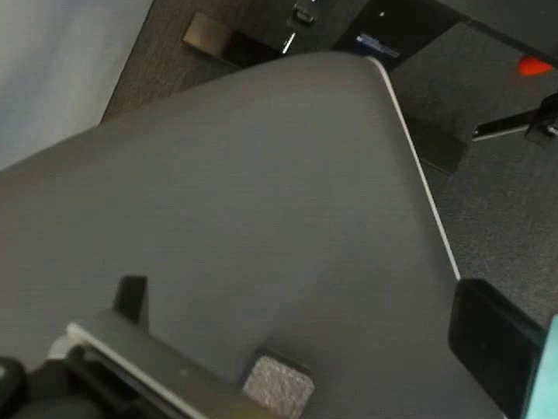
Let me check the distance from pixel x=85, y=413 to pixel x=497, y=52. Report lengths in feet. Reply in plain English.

Straight-line distance, pixel x=85, y=413 to pixel x=497, y=52: 4.7 ft.

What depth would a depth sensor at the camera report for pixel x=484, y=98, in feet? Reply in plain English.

In this image, the depth of pixel x=484, y=98 is roughly 4.5 ft.

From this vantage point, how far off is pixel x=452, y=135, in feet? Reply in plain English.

From where the picture was taken, pixel x=452, y=135 is about 4.5 ft away.

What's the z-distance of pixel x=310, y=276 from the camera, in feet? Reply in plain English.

Pixel x=310, y=276 sits 1.6 ft from the camera.

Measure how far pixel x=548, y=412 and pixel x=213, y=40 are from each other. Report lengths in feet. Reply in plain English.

The distance from pixel x=548, y=412 to pixel x=213, y=40 is 4.1 ft.

